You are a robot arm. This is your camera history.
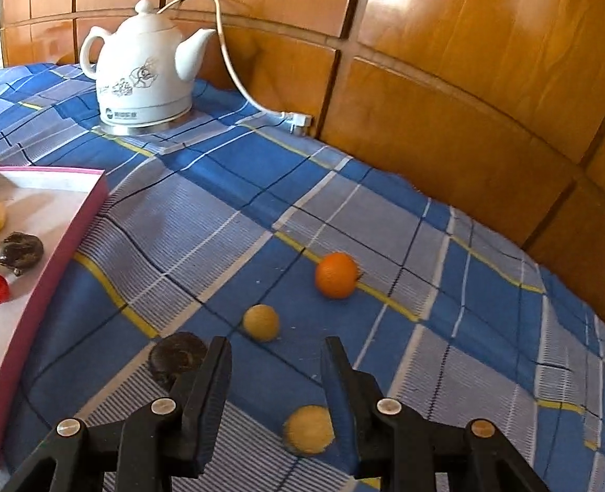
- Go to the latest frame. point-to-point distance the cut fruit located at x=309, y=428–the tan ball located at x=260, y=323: 8cm.
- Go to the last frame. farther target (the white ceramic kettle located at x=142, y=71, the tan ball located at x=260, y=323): The white ceramic kettle.
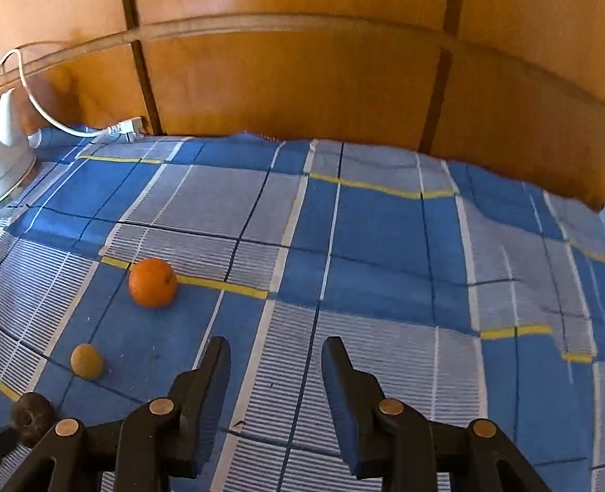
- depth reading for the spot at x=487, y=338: 23cm.
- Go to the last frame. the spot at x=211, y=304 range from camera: 24cm.
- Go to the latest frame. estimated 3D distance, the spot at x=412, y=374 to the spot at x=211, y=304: 16cm.
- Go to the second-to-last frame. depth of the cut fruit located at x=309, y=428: 18cm.
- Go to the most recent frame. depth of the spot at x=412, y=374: 21cm.
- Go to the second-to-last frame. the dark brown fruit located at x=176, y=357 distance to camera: 19cm.
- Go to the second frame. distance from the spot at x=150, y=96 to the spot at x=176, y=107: 5cm.
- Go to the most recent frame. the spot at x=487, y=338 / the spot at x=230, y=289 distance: 22cm.
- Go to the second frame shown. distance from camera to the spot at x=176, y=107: 40cm.
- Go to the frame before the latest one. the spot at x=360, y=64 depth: 41cm.
